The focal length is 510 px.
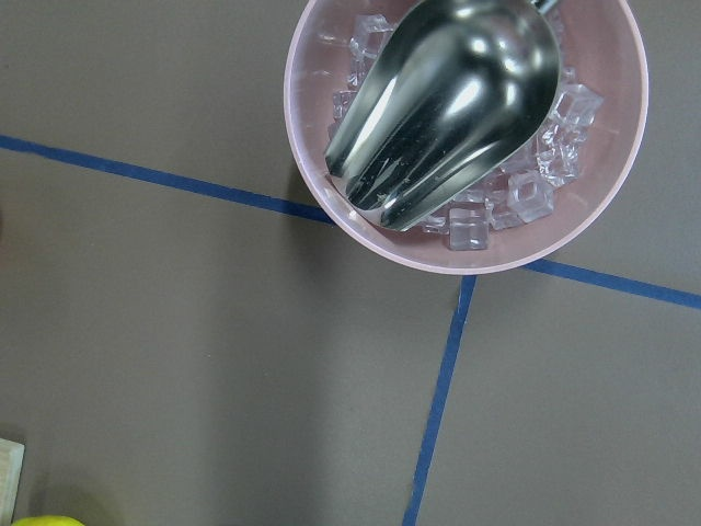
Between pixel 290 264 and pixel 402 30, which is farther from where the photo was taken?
pixel 290 264

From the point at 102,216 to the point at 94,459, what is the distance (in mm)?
192

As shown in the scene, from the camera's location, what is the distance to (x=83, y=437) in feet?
1.307

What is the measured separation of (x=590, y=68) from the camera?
0.314 m

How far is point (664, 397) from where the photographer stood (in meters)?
0.377

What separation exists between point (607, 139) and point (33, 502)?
1.634 feet

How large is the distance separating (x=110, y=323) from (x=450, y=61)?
1.022 feet

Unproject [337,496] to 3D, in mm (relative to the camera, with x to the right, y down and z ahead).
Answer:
(-11, 182, 391)

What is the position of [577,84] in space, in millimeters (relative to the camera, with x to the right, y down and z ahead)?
(143, -112, 321)

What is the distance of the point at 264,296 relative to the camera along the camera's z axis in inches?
15.26

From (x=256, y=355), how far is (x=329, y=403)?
6.7cm

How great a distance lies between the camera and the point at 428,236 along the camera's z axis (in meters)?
0.337

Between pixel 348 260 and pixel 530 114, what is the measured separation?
0.541 feet

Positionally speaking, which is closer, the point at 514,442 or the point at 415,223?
the point at 415,223

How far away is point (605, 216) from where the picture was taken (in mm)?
374

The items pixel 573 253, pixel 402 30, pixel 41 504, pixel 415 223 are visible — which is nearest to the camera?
pixel 402 30

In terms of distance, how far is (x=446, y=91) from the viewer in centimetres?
29.0

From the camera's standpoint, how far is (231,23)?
1.248 feet

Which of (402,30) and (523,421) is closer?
(402,30)

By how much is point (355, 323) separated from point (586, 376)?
0.177 m

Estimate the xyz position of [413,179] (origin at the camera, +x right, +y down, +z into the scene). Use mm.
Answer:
(38, -51, 311)

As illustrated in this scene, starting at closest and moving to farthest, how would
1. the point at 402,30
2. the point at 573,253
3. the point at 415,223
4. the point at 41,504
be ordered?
1. the point at 402,30
2. the point at 415,223
3. the point at 573,253
4. the point at 41,504

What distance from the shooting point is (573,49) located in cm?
32.1
